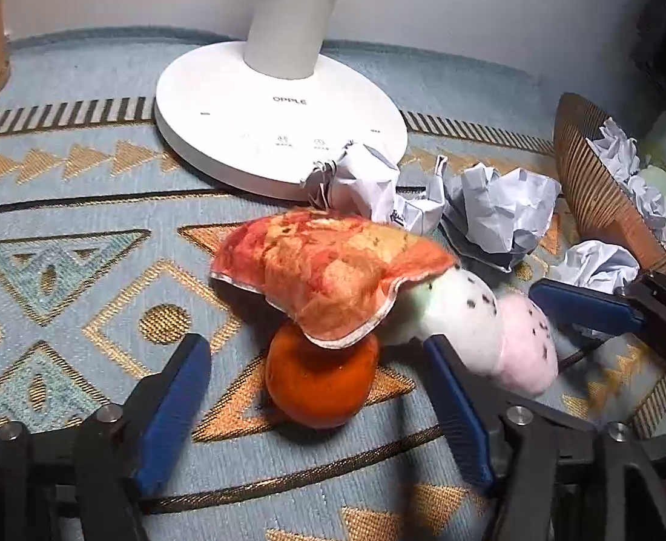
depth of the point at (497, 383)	5.6in.
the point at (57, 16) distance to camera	6.9in.
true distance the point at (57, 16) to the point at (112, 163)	6.7in.
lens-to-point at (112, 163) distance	6.3in.
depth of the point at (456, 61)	13.1in.
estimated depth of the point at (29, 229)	4.9in.
